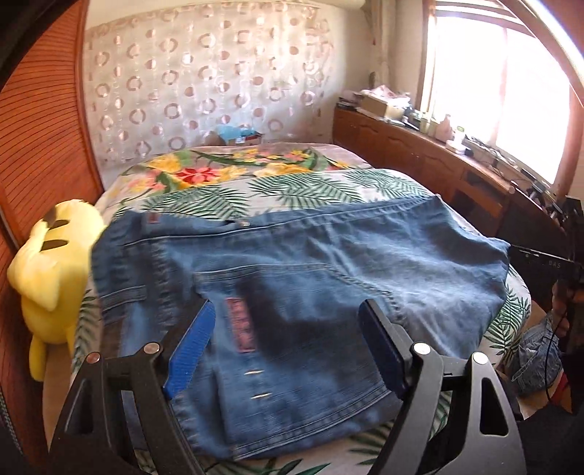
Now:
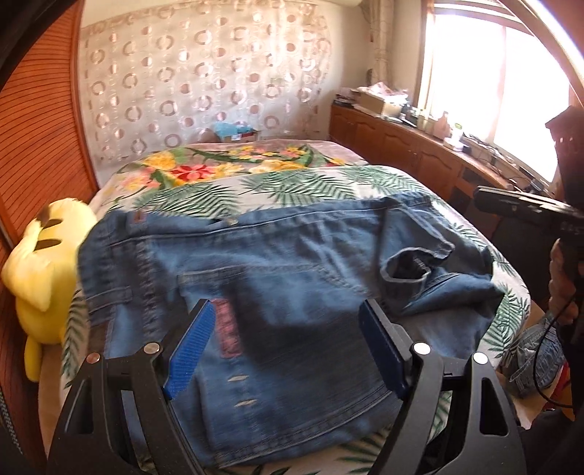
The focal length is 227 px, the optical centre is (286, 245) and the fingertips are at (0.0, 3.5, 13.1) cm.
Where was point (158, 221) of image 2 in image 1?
[173, 223]
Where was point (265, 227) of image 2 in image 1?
[276, 229]
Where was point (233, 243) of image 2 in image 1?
[245, 244]
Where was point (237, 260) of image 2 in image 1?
[250, 260]
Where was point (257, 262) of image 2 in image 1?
[269, 262]
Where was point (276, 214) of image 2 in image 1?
[286, 216]
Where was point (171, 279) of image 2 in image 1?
[186, 278]
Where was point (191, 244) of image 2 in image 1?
[205, 244]
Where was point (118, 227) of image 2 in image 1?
[132, 228]
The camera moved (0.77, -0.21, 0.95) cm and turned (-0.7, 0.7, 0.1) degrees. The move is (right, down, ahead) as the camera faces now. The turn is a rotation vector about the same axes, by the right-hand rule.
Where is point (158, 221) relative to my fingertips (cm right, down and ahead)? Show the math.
In image 1: (173, 223)
Lens distortion: too large to triangulate
Depth by eye ≈ 18.4 cm
Right of the camera ≈ -11.7 cm
Down from the camera ≈ -2.2 cm
Offset = (right, down, depth) − fingertips = (-11.7, -2.2, 18.4) − (0.0, 3.5, 13.1) = (-11.7, -5.7, 5.3) cm
Would closing now pinch that exact spot? no
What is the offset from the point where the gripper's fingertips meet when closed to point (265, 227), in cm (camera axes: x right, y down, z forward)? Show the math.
In image 1: (276, 229)
Lens distortion: small
Without the rotation = (276, 229) rotated by (0.7, -0.7, -0.1) degrees = (273, 226)
Disparity in x = 273 − 265 = 8 px, too small to triangulate
Depth by eye ≈ 22.5 cm
Right of the camera = (x − centre x) × depth / focal length = (265 − 286) × 22.5 / 227 = -2.1 cm
Down from the camera = (y − centre y) × depth / focal length = (227 − 245) × 22.5 / 227 = -1.8 cm
Offset = (right, down, depth) − fingertips = (-2.1, -1.8, 22.5) − (0.0, 3.5, 13.1) = (-2.1, -5.3, 9.4) cm
Would closing now pinch that exact spot? no
